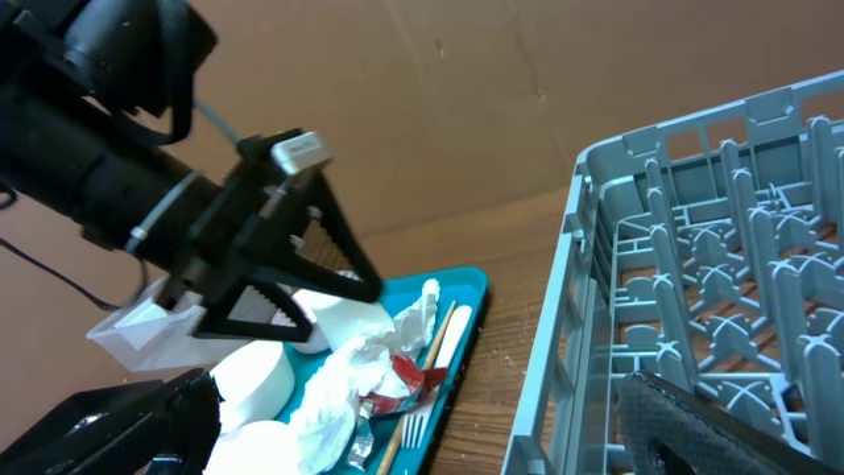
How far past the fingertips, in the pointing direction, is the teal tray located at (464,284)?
13.8 in.
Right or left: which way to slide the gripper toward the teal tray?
Right.
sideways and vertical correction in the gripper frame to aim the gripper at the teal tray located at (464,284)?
2.0 in right and 7.2 in down.
